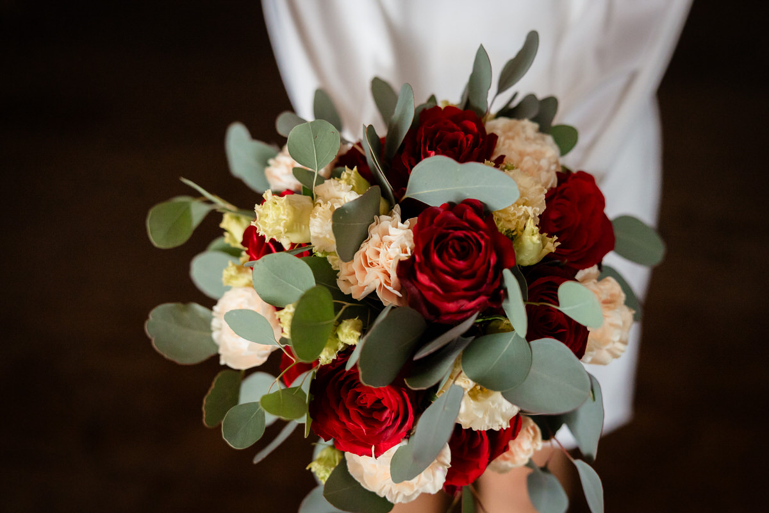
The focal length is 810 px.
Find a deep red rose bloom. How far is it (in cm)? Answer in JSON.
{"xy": [456, 262], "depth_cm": 45.0}
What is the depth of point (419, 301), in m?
0.463
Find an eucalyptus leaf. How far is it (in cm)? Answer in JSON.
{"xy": [460, 183], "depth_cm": 46.9}
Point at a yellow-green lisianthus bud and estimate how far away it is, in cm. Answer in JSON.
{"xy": [284, 218], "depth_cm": 48.6}
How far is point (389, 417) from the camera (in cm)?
47.8
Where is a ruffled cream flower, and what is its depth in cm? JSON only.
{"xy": [379, 260], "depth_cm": 46.6}
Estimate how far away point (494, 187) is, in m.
0.460
